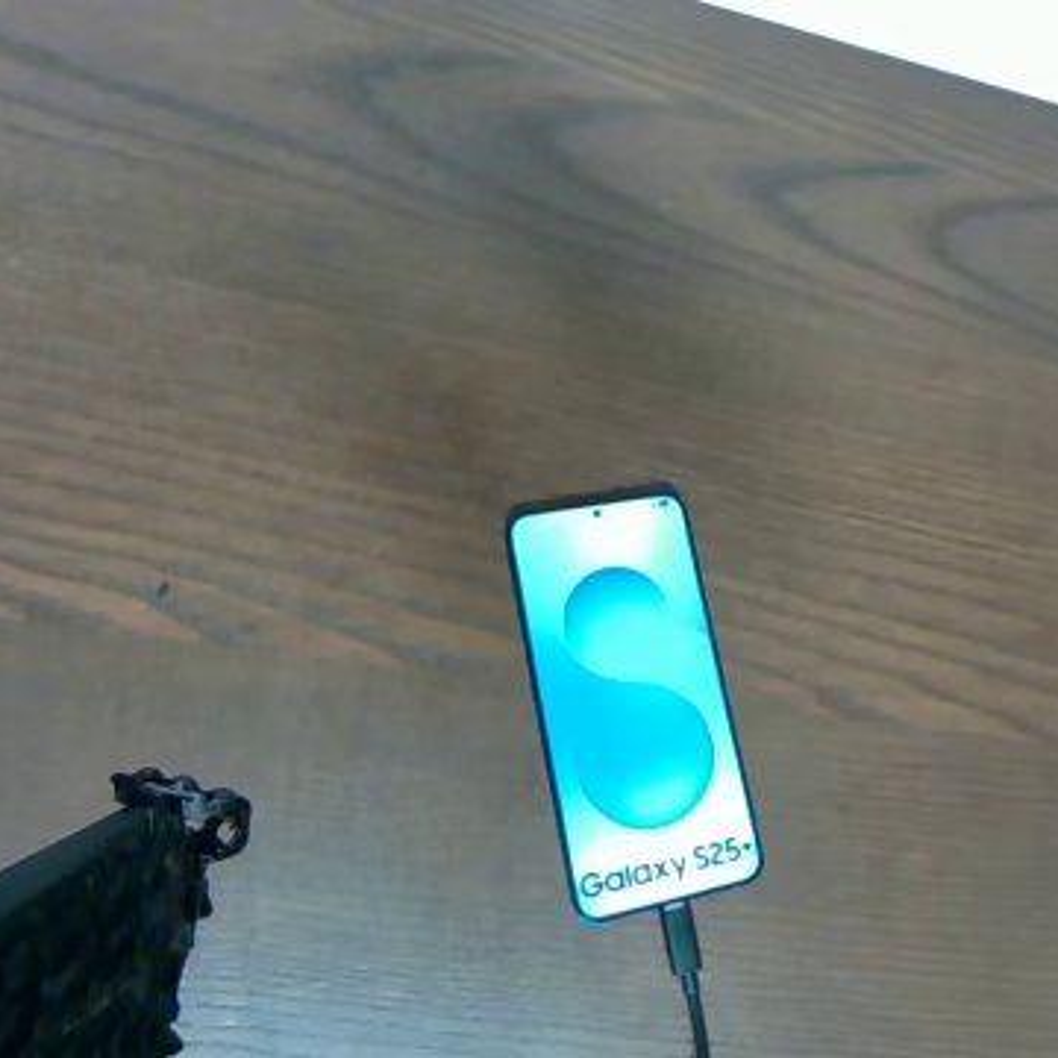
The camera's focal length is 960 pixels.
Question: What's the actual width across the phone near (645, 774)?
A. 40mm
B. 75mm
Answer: B

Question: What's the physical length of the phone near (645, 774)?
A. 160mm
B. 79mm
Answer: A

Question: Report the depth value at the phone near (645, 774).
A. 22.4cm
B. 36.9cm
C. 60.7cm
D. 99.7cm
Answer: B

